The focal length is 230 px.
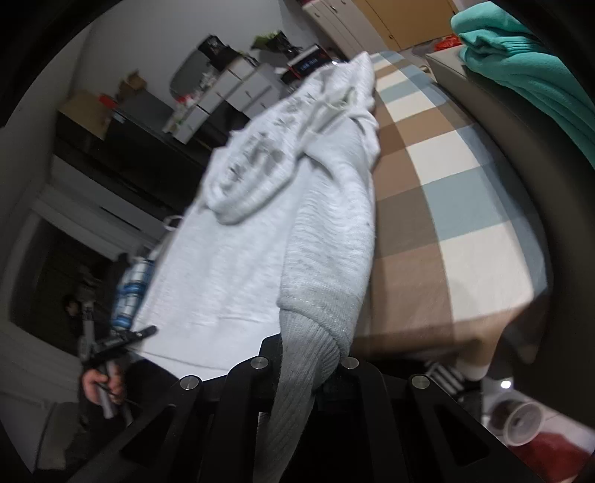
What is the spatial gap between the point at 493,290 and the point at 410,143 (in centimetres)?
16.9

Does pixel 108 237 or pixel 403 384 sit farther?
pixel 108 237

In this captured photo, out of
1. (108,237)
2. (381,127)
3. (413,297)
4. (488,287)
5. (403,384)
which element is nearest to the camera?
(403,384)

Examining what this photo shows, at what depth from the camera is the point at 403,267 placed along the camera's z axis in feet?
0.484

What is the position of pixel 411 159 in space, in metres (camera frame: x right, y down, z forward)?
(0.105, -0.092, 0.188)

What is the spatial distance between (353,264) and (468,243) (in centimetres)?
8.4

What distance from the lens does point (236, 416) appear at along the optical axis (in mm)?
54

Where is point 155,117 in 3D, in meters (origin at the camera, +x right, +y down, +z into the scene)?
(-1.326, -1.248, 1.468)

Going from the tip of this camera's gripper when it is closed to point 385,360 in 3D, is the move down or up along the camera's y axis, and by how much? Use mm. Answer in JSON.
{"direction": "down", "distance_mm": 32}

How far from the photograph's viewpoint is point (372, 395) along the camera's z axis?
0.064 metres

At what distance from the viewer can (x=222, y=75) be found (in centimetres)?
116.6

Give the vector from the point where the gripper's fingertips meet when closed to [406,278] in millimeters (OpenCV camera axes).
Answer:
(69, -21, 13)

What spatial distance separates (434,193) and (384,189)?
0.049m

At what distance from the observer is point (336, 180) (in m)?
0.159

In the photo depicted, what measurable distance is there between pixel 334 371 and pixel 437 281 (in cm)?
9.0

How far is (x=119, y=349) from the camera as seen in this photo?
0.313m

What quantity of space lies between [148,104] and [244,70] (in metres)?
1.059

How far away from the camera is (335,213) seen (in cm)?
14.4

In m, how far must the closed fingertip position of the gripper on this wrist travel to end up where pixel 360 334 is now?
0.044

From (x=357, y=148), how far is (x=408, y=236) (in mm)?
96

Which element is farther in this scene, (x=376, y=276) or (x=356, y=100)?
(x=356, y=100)

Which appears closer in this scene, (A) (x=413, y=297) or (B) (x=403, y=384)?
(B) (x=403, y=384)

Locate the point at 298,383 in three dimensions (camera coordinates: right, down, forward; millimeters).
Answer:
(-1, 47, 74)

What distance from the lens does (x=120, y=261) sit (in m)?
1.367

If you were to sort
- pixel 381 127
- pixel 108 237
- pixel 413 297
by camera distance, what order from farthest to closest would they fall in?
pixel 108 237 > pixel 381 127 > pixel 413 297

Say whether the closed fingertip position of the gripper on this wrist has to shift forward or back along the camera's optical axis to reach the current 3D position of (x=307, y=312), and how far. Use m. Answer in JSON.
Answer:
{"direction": "back", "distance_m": 0.033}

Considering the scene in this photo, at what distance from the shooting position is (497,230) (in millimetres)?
110
